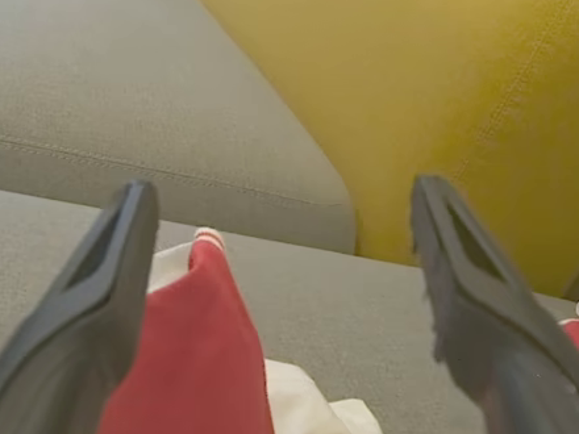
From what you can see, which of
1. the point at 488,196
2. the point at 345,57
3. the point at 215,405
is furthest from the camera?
the point at 345,57

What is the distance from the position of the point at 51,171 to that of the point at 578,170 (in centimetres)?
58.4

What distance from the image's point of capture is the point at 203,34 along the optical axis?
3.411 feet

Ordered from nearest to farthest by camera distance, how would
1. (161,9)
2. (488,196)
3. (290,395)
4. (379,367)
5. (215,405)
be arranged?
(215,405), (290,395), (379,367), (488,196), (161,9)

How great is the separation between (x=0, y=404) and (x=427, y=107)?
734 millimetres

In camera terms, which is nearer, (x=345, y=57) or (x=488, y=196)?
(x=488, y=196)

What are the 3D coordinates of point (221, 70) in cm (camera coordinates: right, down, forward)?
(-9.7, -21.1, 90.6)

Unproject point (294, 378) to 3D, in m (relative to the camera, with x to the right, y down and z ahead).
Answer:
(0.002, 0.081, 0.336)

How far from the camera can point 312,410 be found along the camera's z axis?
317 millimetres

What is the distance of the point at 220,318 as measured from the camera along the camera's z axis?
208 mm

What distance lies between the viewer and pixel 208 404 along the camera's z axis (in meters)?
0.21

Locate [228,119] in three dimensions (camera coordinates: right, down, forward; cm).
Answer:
(-7.1, -11.4, 73.7)

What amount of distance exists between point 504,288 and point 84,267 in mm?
55

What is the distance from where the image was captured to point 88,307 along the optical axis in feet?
0.26

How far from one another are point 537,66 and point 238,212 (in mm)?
354

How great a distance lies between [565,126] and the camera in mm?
715

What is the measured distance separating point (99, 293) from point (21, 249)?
31.6 centimetres

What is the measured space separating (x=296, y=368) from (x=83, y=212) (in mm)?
194

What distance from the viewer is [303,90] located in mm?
1012

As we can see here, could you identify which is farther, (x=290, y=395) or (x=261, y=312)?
(x=261, y=312)

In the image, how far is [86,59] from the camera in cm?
69.5

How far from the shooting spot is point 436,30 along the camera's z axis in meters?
0.77
